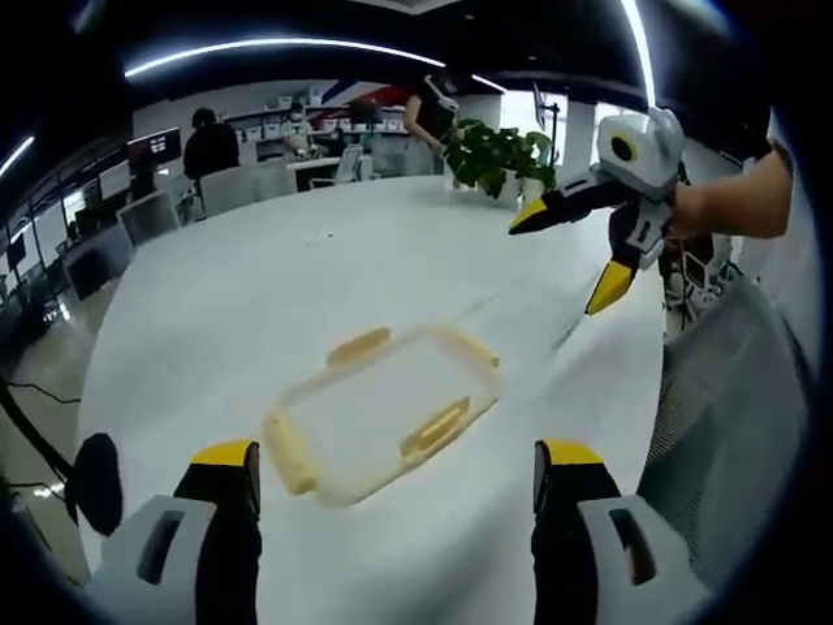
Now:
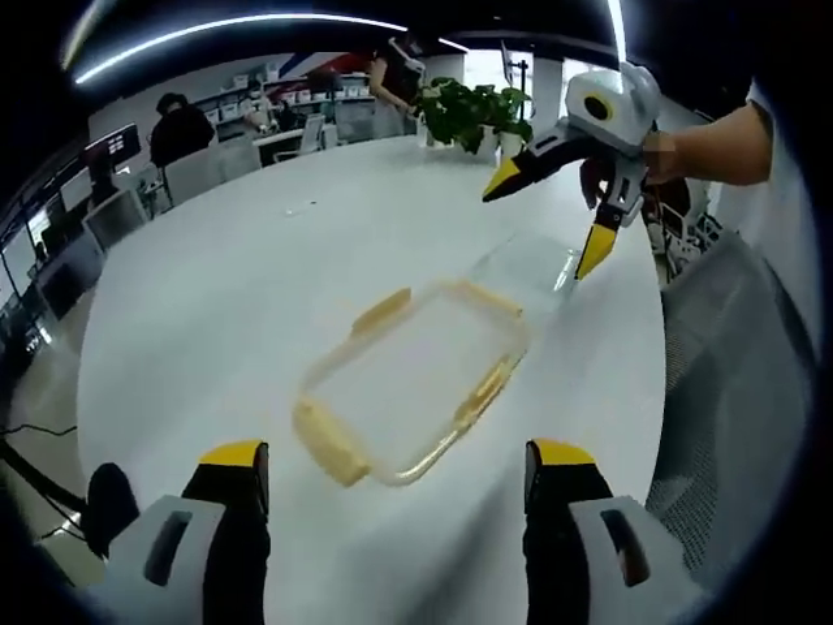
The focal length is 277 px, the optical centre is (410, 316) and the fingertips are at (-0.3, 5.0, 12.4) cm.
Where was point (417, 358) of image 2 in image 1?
[385, 393]
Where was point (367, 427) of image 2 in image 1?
[325, 447]
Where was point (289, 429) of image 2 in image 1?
[260, 436]
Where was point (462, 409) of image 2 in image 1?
[408, 445]
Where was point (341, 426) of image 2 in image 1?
[302, 442]
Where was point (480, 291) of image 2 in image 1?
[463, 337]
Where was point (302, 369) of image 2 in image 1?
[281, 388]
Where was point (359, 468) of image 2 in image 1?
[305, 480]
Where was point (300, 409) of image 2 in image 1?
[269, 421]
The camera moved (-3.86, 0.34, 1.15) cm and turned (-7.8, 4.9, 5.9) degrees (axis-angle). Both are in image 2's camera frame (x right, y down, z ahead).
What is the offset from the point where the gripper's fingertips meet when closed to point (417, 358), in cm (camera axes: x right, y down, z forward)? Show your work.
In image 1: (385, 393)
Lens distortion: small
With the camera's turn undone = (385, 393) rotated by (7.8, -4.9, -5.9) degrees = (368, 358)
Shift in x = 368 - 417 = -49 px
Pixels from centre = 368 - 410 = -42 px
Depth = (focal length * move right - pixels from centre * move ahead) / shift = (277 * (-3.86) - (-42) * 1.15) / (-49) = (-1069.22 - (-48.3)) / (-49) = -1020.92 / (-49) = 20.8 cm
Right of the camera = (x - centre x) * depth / focal length = (417 - 410) * 20.8 / 277 = 0.5 cm
Down from the camera = (y - centre y) * depth / focal length = (358 - 316) * 20.8 / 277 = 3.2 cm
From the fingertips = (right, down, depth) - fingertips = (0.5, 3.2, 20.8) - (-0.3, 5.0, 12.4) = (0.8, -1.8, 8.4) cm
Between the fingers? no
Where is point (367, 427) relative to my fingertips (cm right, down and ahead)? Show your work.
In image 1: (325, 447)
Lens distortion: too large to triangulate
Depth: about 16.9 cm
Right of the camera: about -2.8 cm
Down from the camera: about 7.3 cm
From the fingertips = (right, down, depth) - fingertips = (-2.8, 7.3, 16.9) - (-0.3, 5.0, 12.4) = (-2.5, 2.3, 4.5) cm
Between the fingers? no
